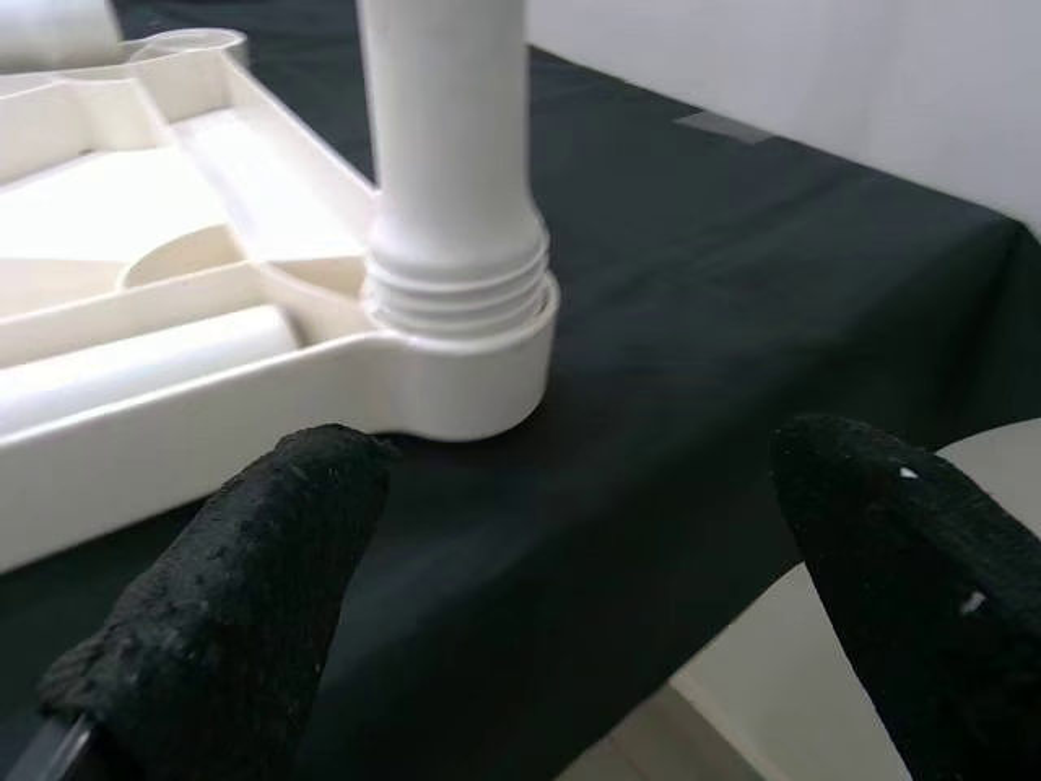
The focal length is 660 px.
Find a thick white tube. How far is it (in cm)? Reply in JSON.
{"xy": [457, 243], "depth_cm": 18.2}
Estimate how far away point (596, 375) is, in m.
0.241
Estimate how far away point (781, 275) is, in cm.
30.0
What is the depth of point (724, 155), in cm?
40.7
